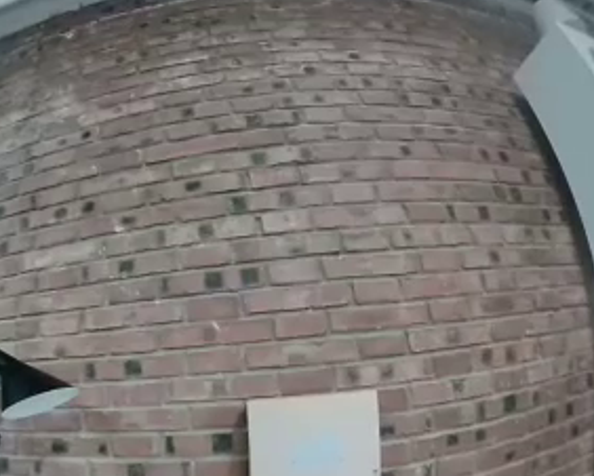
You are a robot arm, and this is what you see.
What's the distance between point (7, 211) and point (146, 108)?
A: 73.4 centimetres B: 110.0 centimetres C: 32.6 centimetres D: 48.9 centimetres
D
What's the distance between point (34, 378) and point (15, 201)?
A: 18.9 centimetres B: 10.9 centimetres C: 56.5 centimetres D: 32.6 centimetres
C
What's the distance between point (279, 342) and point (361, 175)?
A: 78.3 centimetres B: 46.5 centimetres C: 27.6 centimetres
B
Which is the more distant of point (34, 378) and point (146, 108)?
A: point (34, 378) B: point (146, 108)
B
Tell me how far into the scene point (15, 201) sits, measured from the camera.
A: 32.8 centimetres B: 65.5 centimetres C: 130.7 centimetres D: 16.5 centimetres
B
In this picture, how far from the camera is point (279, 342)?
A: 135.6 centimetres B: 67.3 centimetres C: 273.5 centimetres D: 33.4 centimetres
B
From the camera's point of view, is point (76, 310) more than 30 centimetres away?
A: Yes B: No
A
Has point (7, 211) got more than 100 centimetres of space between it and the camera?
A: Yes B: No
B
